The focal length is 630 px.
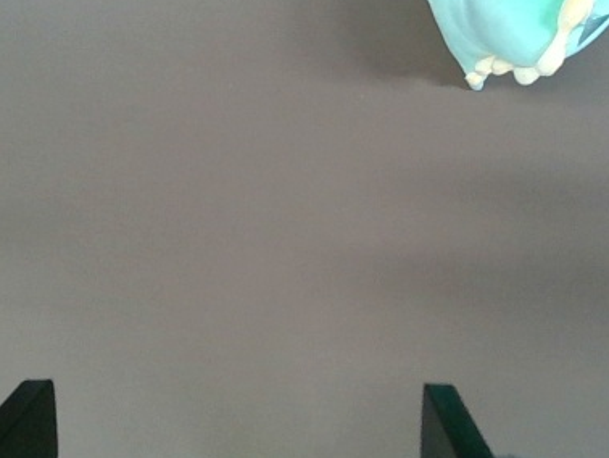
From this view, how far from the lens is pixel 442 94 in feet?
1.78

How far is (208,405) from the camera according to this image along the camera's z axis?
25.51 inches

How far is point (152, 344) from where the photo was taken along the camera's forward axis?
2.051 feet

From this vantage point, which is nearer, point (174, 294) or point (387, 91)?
point (387, 91)

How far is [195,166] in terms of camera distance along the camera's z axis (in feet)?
1.85

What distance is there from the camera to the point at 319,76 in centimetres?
53.7

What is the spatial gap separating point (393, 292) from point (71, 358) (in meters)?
0.33

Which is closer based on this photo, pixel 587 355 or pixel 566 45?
pixel 566 45

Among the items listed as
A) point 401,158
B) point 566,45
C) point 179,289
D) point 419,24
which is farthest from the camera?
point 179,289

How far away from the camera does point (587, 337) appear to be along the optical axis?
0.62 meters

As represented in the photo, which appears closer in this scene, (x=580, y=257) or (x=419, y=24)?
(x=419, y=24)

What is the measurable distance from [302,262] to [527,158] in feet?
0.74

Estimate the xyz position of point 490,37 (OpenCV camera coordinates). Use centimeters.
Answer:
(12.3, -12.6, 40.5)

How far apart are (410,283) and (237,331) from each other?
173 millimetres

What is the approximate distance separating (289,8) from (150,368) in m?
0.37

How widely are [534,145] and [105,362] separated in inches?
18.12

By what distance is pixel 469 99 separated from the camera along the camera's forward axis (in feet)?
1.78

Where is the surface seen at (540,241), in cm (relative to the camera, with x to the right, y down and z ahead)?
(21.9, 1.0, 58.7)

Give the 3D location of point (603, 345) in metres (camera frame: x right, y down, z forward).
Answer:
(0.289, 0.112, 0.623)

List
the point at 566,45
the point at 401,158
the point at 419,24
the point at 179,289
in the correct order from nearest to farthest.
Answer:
the point at 566,45, the point at 419,24, the point at 401,158, the point at 179,289

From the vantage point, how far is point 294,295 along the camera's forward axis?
607mm

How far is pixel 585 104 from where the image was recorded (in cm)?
54.4

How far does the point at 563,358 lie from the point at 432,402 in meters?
0.54
